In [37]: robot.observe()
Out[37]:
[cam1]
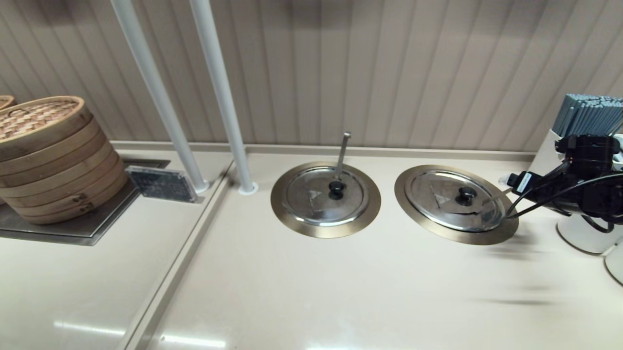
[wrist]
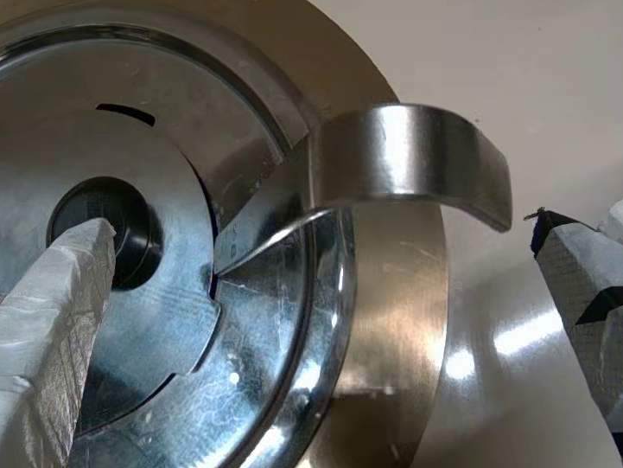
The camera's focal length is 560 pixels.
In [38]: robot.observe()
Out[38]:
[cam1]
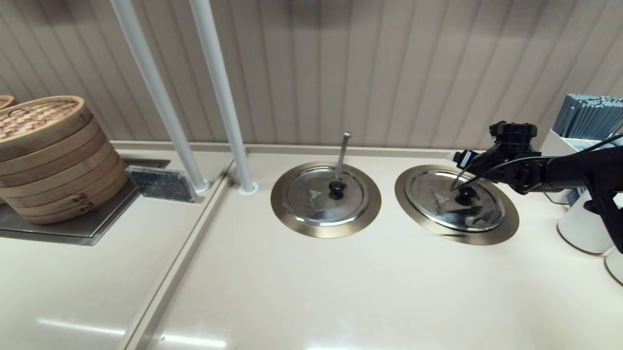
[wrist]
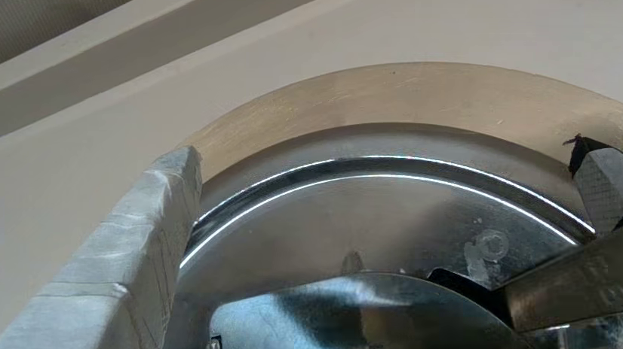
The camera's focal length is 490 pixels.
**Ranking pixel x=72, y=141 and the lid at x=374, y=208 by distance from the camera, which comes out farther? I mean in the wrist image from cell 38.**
pixel x=72, y=141

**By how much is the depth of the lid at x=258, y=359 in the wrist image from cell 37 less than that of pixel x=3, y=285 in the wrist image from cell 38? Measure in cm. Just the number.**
3.5

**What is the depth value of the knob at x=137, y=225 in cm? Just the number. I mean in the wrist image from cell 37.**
19.9

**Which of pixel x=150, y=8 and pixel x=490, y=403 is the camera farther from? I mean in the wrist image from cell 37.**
pixel x=150, y=8

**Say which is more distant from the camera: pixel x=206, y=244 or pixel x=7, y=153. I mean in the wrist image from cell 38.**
pixel x=7, y=153

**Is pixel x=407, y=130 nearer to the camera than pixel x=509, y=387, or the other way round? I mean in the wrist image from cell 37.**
pixel x=407, y=130

